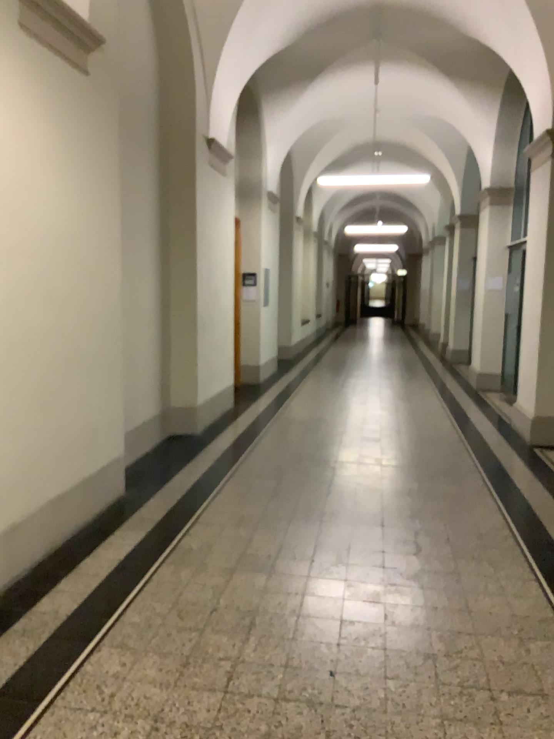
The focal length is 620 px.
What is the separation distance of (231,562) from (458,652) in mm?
1293

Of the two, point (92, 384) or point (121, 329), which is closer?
point (92, 384)

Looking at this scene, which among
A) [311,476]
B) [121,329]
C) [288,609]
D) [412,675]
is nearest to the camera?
[412,675]

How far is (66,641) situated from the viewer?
268 cm

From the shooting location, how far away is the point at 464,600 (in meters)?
3.09

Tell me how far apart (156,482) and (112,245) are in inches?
68.3

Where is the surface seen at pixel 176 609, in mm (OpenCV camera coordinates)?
(-474, 1175, 2953)

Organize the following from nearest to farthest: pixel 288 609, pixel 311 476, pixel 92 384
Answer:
pixel 288 609
pixel 92 384
pixel 311 476

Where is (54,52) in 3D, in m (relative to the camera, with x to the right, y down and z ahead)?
(-1.21, -1.70, 3.42)

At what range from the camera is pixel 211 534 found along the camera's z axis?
12.5 ft

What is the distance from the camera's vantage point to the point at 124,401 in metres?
4.61

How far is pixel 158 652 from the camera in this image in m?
2.61

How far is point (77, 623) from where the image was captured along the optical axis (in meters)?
2.82

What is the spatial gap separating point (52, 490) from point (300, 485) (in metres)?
1.93

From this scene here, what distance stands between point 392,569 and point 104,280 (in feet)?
8.41

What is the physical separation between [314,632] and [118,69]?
3802mm

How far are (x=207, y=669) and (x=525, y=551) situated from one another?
2143mm

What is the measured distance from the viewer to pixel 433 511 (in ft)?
14.1

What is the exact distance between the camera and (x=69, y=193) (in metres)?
3.61

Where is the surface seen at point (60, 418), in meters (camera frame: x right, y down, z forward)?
(-1.24, 0.33, 3.58)

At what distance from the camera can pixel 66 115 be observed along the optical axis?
3.55m

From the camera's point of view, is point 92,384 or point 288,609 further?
point 92,384

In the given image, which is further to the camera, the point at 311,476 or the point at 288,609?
the point at 311,476
